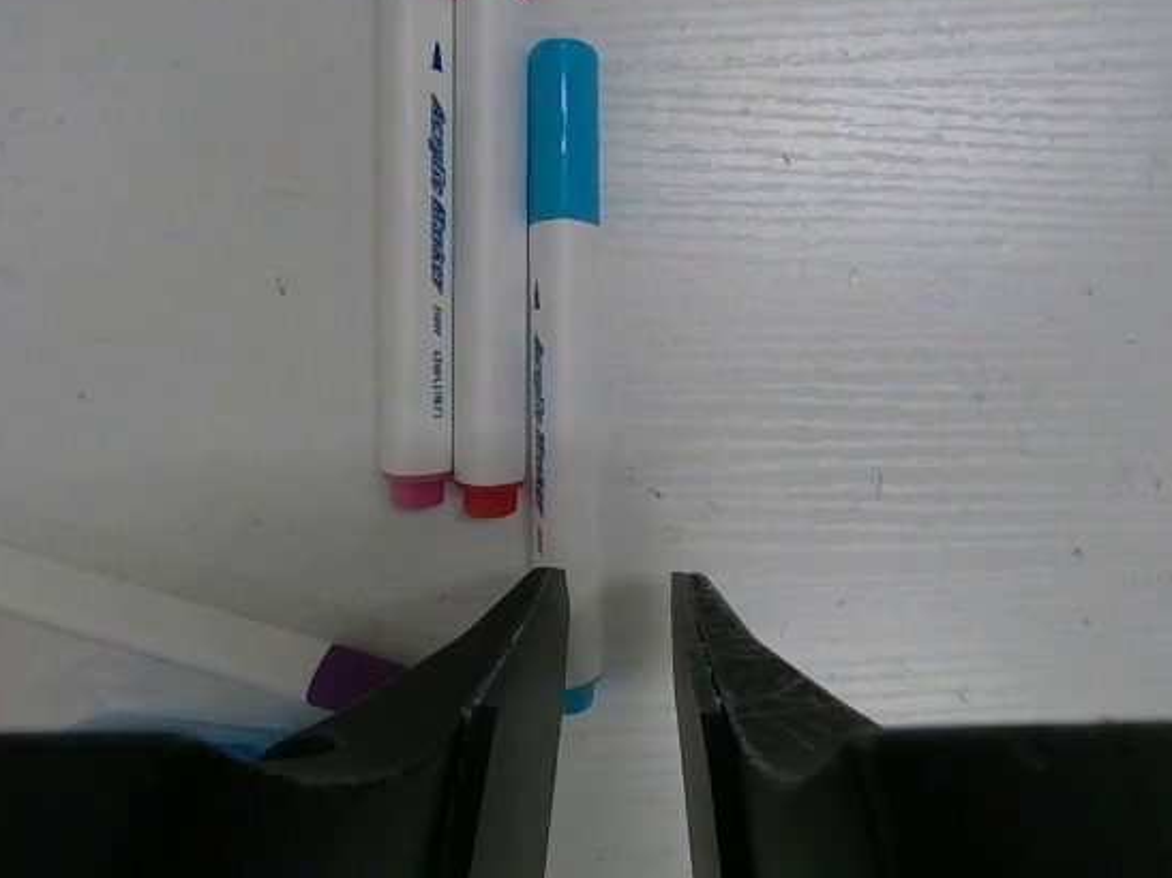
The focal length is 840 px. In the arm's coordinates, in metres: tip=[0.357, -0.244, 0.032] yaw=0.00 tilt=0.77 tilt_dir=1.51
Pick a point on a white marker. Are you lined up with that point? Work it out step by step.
White marker: at (431, 3)
Going straight down, the gripper lands at: (615, 567)
Gap right in the image: about -0.030 m
Gap up in the image: about 0.100 m
Image right, in the arm's axes = (cos(yaw), sin(yaw)) = (cos(0.00), sin(0.00)) = (1.000, 0.000)
Image up, in the arm's axes = (-sin(yaw), cos(yaw)) = (0.000, 1.000)
Move = gap right * image right + gap up * image up = -0.030 * (1.000, 0.000) + 0.100 * (0.000, 1.000) = (-0.030, 0.100) m
New position = tip + move = (0.357, -0.244) + (-0.030, 0.100) = (0.327, -0.144) m
Distance to move = sqrt((-0.030)^2 + 0.100^2) = 0.104 m
Lined up (within 0.02 m)? 0.104 >= 0.02, so no
